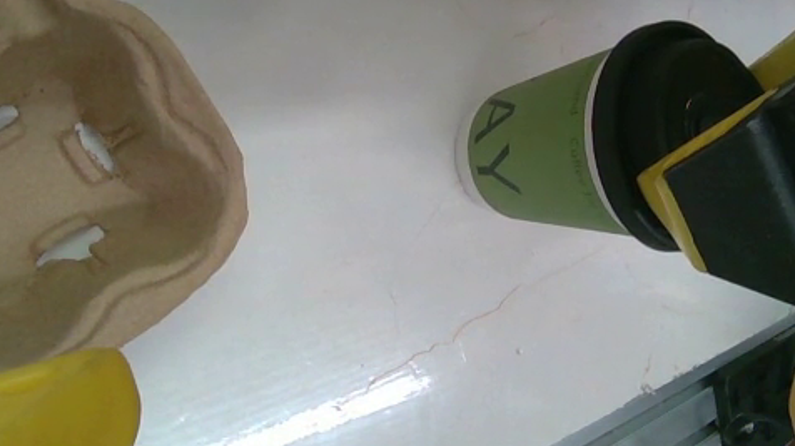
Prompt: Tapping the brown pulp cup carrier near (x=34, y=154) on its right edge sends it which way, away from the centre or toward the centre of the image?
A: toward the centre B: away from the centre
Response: B

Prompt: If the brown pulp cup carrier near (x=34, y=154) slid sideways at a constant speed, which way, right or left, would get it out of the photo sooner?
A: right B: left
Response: B

